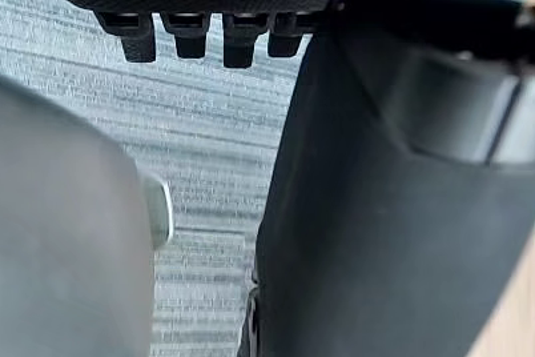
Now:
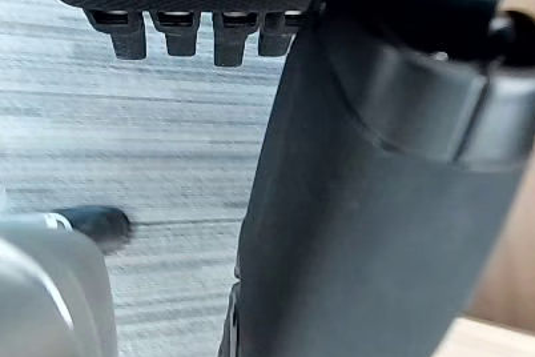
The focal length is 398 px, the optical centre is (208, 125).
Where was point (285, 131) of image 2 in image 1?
on the gripper
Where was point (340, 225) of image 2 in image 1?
moved
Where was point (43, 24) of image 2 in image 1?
out of view
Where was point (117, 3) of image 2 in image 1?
on the gripper
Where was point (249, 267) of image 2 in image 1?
on the gripper
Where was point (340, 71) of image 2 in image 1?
on the gripper
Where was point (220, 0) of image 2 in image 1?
on the gripper
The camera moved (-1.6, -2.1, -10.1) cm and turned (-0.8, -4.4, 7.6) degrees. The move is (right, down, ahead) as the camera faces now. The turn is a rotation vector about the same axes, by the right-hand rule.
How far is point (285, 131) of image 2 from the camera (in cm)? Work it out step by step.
Match in image 1: it moves with the camera, so can't triangulate
Depth by eye ≈ 6.3 cm
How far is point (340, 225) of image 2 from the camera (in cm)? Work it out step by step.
Match in image 1: it moved, so can't triangulate
Depth by eye ≈ 5.6 cm
